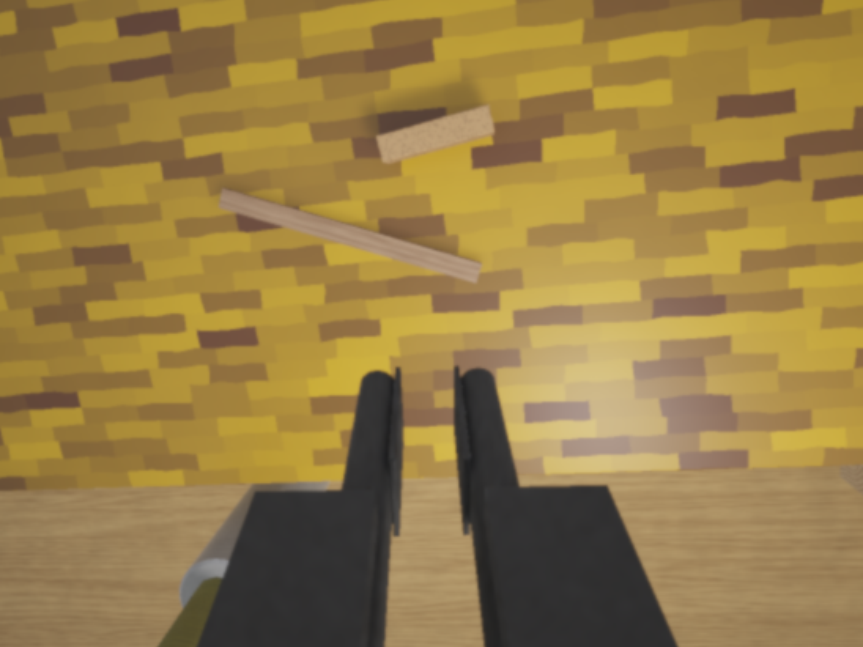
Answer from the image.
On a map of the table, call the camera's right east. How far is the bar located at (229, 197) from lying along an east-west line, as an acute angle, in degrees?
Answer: 16
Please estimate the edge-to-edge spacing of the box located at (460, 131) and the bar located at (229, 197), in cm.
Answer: 6
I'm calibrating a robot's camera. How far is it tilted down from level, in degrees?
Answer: 74
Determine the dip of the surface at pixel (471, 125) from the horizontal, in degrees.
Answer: 0
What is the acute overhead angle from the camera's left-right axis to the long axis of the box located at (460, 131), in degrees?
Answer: 14
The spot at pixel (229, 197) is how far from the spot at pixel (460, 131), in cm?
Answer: 21
